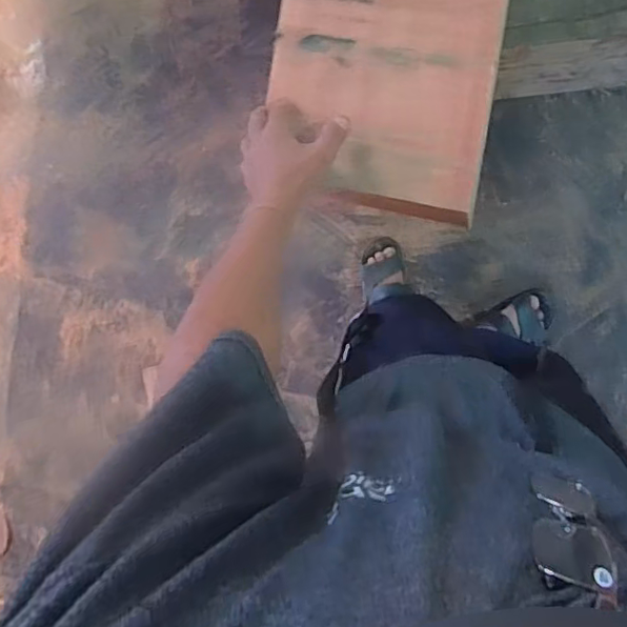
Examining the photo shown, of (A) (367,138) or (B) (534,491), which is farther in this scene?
(A) (367,138)

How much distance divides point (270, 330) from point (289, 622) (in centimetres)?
27.7

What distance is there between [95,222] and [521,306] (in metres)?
1.039

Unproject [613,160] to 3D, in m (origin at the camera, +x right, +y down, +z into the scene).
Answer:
(0.666, -0.339, 1.187)

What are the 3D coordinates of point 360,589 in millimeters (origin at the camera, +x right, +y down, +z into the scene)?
(21, 101, 241)

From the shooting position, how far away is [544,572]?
0.248 m

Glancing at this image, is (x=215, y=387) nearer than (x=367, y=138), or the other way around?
(x=215, y=387)

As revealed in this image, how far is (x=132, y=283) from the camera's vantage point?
1551mm

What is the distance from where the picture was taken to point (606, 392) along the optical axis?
48.67 inches

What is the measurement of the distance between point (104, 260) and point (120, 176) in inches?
8.24

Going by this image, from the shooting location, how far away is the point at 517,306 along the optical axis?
1260 mm

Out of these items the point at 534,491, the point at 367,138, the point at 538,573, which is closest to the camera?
the point at 538,573

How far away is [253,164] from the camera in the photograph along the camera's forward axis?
2.007 feet

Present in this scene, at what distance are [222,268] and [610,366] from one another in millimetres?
1042

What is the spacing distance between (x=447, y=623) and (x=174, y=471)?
0.139m

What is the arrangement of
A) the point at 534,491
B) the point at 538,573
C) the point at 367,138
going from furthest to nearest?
the point at 367,138 → the point at 534,491 → the point at 538,573

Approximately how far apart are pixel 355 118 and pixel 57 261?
3.686 ft

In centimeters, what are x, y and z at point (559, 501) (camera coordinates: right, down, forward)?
(13.4, 9.8, 31.8)

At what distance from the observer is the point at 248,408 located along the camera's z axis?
0.368 meters

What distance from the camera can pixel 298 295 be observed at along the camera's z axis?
4.618 ft

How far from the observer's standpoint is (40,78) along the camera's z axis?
152.3 centimetres

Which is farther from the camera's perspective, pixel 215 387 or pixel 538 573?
pixel 215 387

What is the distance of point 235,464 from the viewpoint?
332 mm
